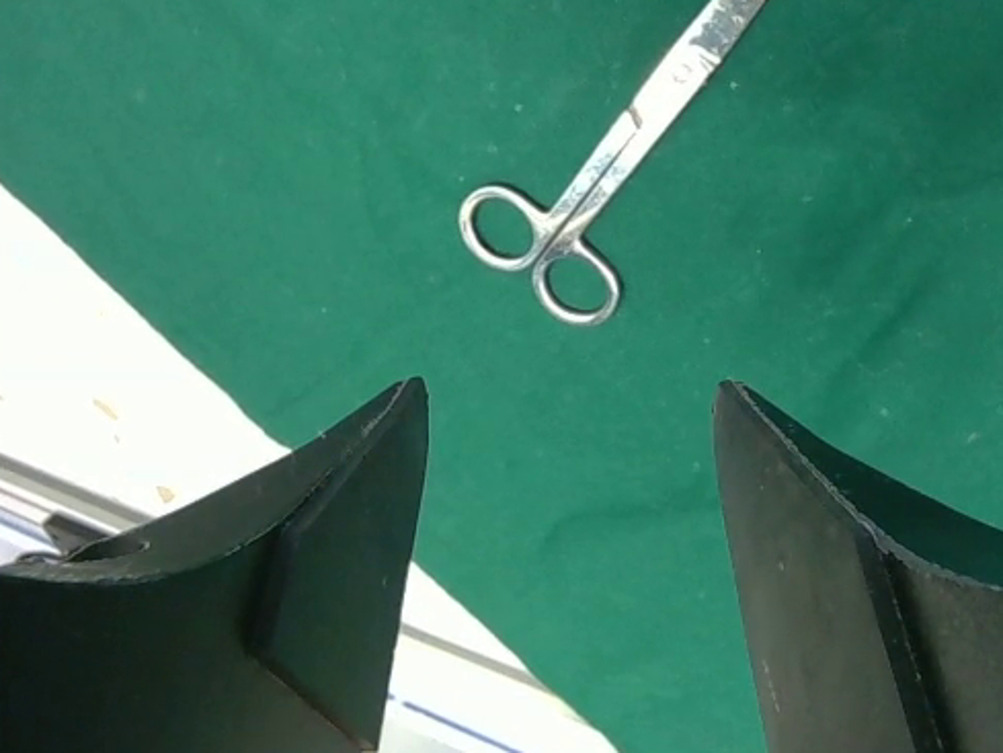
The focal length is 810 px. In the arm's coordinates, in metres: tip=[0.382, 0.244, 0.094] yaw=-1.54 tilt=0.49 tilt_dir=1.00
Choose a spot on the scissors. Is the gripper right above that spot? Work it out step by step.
Scissors: pixel (626, 138)
Where the gripper would land: (697, 208)
Gap right in the image ≈ -0.019 m
Gap up in the image ≈ 0.017 m
Image right, in the arm's axes = (cos(yaw), sin(yaw)) = (cos(-1.54), sin(-1.54)) = (0.031, -1.000)
Image up, in the arm's axes = (-sin(yaw), cos(yaw)) = (1.000, 0.031)
Move = gap right × image right + gap up × image up = -0.019 × (0.031, -1.000) + 0.017 × (1.000, 0.031) = (0.016, 0.020) m
New position = tip + move = (0.382, 0.244) + (0.016, 0.020) = (0.398, 0.264) m
Distance to move = √(0.016² + 0.020²) = 0.026 m
Lined up (within 0.02 m)? 0.026 ≥ 0.02, so no
